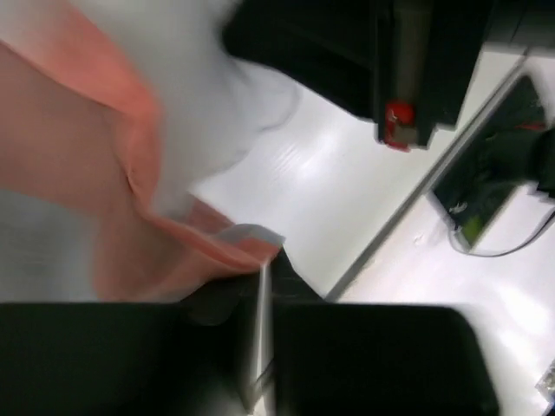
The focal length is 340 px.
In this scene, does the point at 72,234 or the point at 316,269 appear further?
the point at 316,269

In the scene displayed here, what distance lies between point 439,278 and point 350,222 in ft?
0.547

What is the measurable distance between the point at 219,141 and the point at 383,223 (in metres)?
0.204

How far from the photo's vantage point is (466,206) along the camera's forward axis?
1.364ft

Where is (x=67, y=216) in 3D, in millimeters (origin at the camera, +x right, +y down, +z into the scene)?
(-158, 4, 253)

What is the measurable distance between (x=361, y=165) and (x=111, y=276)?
0.819 feet

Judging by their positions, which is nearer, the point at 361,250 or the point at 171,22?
the point at 171,22

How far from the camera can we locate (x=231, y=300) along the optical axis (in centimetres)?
8.2

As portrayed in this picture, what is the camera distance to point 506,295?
0.504m

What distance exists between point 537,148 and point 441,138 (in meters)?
0.091

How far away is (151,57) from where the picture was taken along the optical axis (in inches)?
9.91

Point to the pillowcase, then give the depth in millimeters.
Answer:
(78, 173), 248 millimeters

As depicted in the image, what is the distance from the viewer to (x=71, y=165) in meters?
0.246

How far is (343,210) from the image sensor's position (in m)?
0.355

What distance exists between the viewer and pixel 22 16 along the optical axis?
21.3 centimetres

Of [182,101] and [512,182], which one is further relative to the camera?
[512,182]

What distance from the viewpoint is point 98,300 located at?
0.871 feet

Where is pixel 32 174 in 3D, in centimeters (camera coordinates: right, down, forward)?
(-17.3, -2.6, 23.8)
